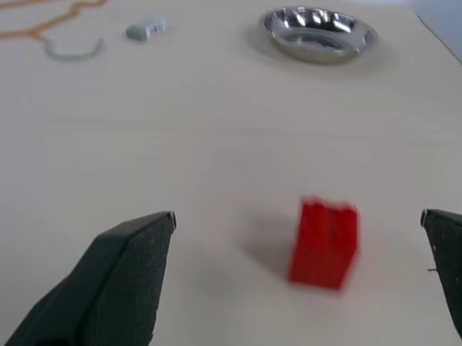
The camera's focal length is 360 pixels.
| depth at the studded red cube | 182mm. |
| width of the studded red cube | 31mm. |
| the studded red cube overall length | 47mm. |
